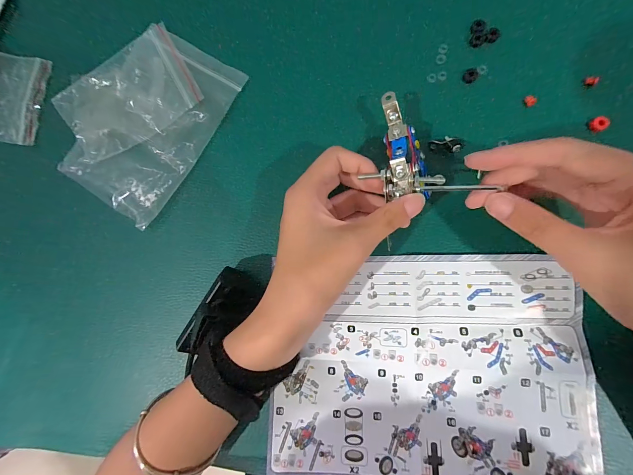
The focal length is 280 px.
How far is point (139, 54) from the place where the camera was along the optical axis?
0.848 feet

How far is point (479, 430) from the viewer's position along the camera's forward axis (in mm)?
203

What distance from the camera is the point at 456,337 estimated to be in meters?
0.211

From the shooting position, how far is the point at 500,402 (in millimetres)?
203

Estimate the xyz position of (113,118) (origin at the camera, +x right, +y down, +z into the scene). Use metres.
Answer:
(-0.185, -0.109, 0.256)

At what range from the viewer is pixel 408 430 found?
213mm

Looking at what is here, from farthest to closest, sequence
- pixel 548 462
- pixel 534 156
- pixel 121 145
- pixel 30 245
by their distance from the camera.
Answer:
pixel 30 245
pixel 121 145
pixel 548 462
pixel 534 156

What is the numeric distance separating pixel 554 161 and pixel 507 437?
190 mm

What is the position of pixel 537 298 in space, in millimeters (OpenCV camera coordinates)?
(161, 44, 204)

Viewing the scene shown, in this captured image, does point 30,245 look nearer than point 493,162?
No

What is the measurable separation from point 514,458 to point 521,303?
10.7cm

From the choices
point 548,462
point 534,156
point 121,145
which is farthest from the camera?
point 121,145

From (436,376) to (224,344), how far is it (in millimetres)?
157

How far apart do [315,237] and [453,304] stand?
0.125 m

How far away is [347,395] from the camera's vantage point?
22.1 centimetres

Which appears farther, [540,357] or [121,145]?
[121,145]

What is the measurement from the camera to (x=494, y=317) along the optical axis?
0.208m

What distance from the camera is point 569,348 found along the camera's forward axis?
198mm

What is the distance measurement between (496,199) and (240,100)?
0.220 m

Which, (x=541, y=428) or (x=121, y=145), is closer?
(x=541, y=428)

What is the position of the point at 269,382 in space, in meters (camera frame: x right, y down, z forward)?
(-0.032, 0.098, 0.188)

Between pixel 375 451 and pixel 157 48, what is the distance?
0.388m

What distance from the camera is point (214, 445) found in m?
0.198
